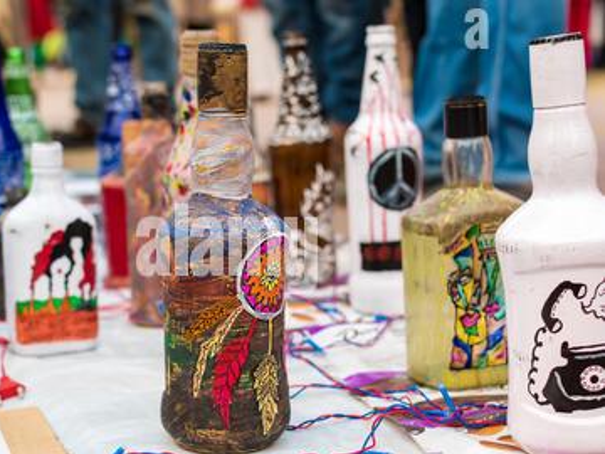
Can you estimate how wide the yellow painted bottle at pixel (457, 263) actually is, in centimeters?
It measures about 7.5 cm.

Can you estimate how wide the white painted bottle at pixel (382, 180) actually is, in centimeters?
It measures about 6.9 cm.

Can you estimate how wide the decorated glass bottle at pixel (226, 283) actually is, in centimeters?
It measures about 8.5 cm.

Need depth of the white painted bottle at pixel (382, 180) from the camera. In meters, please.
It's 1.571 m away.

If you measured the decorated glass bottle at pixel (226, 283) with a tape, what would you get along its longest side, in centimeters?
It's 29.3 cm long.

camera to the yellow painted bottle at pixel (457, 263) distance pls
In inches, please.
Somewhere near 52.1 in.

